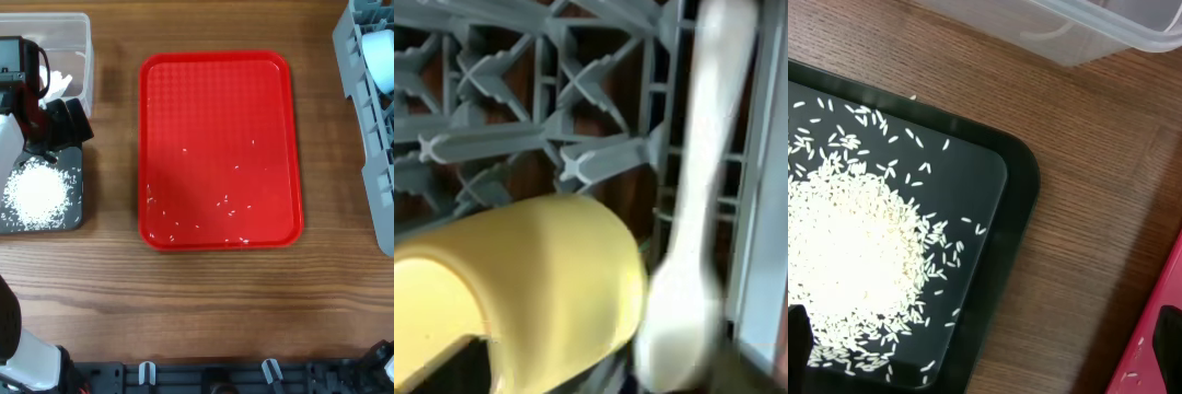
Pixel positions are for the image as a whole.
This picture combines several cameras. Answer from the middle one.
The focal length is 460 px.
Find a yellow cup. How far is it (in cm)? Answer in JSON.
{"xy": [535, 291], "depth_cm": 13.1}
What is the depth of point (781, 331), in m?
0.221
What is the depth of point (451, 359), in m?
0.078
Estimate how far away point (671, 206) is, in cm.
21.0
